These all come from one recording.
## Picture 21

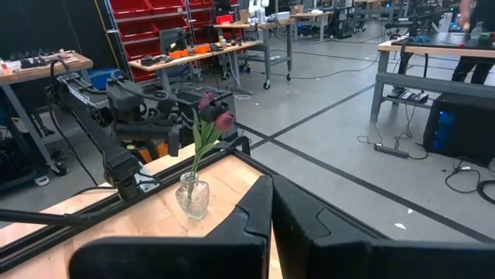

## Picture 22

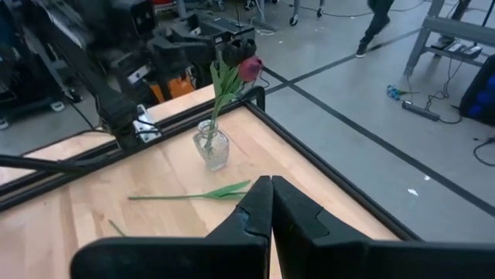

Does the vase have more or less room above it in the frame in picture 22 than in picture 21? less
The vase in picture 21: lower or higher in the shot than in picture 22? lower
